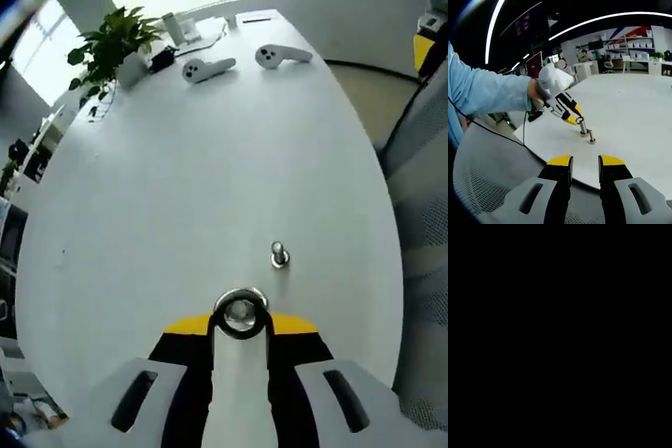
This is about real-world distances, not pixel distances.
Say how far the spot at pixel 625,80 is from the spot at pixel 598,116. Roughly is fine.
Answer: 57 centimeters
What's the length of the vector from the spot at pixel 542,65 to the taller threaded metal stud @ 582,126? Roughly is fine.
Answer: 64 centimeters
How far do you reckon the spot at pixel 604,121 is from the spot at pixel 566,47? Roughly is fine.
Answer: 588 centimeters
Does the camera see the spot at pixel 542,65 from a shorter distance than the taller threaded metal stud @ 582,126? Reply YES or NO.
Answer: NO
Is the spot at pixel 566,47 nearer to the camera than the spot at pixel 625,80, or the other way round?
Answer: the spot at pixel 625,80
